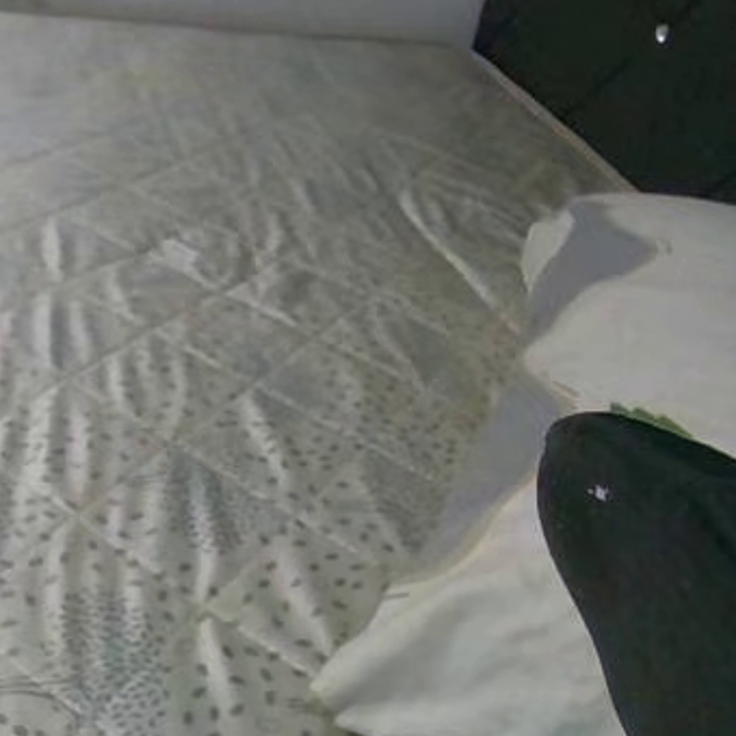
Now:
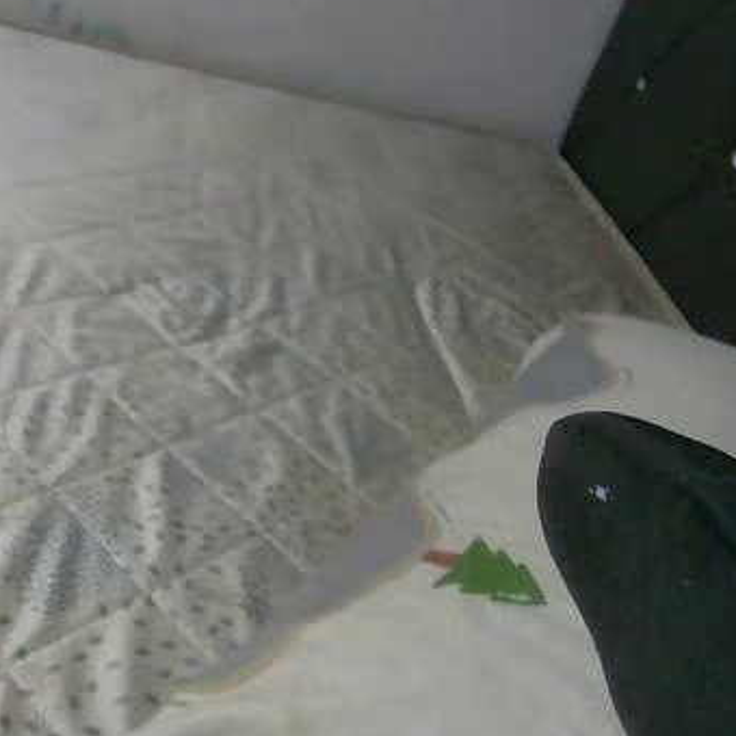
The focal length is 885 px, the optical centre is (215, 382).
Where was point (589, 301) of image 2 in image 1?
[549, 186]
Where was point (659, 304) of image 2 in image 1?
[608, 177]
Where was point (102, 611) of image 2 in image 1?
[264, 540]
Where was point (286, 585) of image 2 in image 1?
[405, 485]
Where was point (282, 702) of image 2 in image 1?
[507, 570]
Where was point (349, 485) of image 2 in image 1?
[420, 388]
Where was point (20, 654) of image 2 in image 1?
[212, 592]
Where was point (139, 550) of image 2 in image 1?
[273, 481]
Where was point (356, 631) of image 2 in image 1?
hidden
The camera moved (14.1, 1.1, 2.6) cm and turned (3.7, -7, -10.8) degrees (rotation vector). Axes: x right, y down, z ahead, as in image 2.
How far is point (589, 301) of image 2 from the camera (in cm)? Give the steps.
Match in image 1: (549, 186)
Lens distortion: small
Corrected for the turn = (549, 186) rotated by (-3.7, 7, 10.8) degrees = (702, 315)
Shift in x = 702 - 589 = 113 px
Pixels from centre = 702 - 215 = 487 px
Depth = (focal length * move right - pixels from centre * move ahead) / shift = (885 * 14.1 - 487 * 2.6) / 113 = (12478.5 - 1266.2) / 113 = 11212.3 / 113 = 99.2 cm
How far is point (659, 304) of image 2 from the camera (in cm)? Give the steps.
Match in image 1: (608, 177)
Lens distortion: small
Corrected for the turn = (608, 177) rotated by (-3.7, 7, 10.8) degrees = (769, 316)
Shift in x = 769 - 659 = 110 px
Pixels from centre = 769 - 215 = 554 px
Depth = (focal length * move right - pixels from centre * move ahead) / shift = (885 * 14.1 - 554 * 2.6) / 110 = (12478.5 - 1440.4) / 110 = 11038.1 / 110 = 100.3 cm
